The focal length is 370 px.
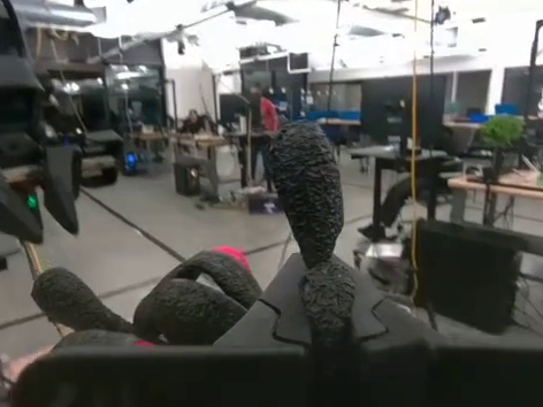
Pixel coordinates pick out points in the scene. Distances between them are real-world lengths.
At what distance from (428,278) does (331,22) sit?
451.8 centimetres

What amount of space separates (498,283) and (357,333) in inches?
95.74

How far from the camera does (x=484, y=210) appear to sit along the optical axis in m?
2.805

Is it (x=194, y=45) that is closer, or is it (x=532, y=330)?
(x=532, y=330)

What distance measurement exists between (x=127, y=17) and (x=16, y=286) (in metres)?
3.823

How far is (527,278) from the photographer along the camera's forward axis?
7.692 ft

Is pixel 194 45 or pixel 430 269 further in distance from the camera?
pixel 194 45

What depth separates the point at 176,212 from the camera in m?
4.876

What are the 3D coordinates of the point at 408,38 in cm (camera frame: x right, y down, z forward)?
(202.6, -243.2, 543.3)

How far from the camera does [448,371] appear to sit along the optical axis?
3.8 centimetres

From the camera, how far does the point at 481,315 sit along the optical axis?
2196 millimetres

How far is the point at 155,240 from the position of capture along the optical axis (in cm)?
389.0

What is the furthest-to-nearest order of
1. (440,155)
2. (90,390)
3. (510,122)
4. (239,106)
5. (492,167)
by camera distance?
(239,106), (440,155), (492,167), (510,122), (90,390)

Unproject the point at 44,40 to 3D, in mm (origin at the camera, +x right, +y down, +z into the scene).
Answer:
(-3508, -2516, 5720)

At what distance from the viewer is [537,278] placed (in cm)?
230.2

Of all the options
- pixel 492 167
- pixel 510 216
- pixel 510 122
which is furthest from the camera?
pixel 510 216

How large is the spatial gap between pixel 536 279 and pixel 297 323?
282.7 cm

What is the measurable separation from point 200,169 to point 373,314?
5.731m

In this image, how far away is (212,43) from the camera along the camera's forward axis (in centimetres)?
585.1

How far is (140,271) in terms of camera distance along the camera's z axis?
10.541ft

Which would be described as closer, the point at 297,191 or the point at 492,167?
the point at 297,191

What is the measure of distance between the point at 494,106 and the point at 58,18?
5.972 metres

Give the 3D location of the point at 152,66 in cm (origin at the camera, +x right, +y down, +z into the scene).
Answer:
(-194.3, -224.6, 606.9)
